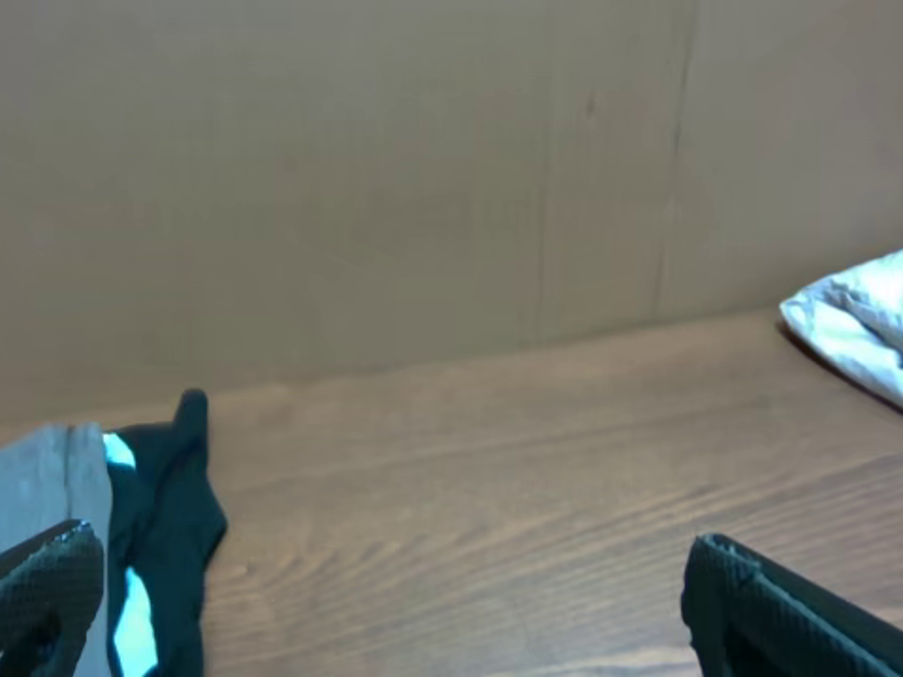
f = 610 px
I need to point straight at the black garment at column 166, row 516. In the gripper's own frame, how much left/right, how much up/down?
left by 18.0 cm, down by 25.9 cm
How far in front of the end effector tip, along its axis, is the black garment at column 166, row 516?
about 29.4 cm
